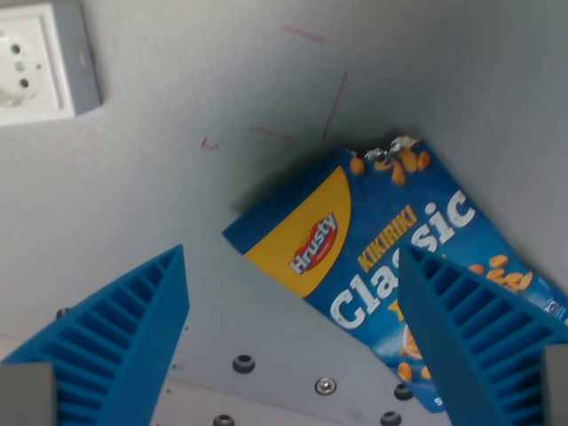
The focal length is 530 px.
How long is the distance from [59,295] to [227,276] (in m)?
0.125

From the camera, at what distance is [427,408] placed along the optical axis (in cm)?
43.0

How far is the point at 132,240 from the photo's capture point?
15.14 inches

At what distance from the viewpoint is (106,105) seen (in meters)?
0.349

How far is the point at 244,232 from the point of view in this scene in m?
0.348

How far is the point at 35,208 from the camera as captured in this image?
1.226 ft

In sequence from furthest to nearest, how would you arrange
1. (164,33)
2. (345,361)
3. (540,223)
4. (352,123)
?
(345,361), (540,223), (352,123), (164,33)

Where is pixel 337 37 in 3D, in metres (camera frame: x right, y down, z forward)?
(0.032, -0.113, 0.338)

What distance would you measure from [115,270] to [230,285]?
84mm

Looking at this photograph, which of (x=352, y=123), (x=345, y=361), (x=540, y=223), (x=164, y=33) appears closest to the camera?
(x=164, y=33)

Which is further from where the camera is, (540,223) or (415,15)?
(540,223)

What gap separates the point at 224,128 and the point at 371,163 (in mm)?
100

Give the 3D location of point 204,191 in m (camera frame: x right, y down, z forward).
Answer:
(-0.057, -0.019, 0.373)

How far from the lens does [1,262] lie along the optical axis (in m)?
0.388

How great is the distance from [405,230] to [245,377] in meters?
0.180

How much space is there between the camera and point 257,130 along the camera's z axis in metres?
0.359

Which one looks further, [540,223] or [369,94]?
[540,223]

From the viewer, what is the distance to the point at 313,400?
43.8 cm

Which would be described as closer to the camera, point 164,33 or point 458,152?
point 164,33

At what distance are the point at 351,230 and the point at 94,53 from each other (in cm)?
19.7

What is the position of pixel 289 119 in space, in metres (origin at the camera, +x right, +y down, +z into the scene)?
(0.002, -0.066, 0.357)

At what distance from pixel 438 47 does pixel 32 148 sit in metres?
0.272

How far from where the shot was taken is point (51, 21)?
11.50 inches
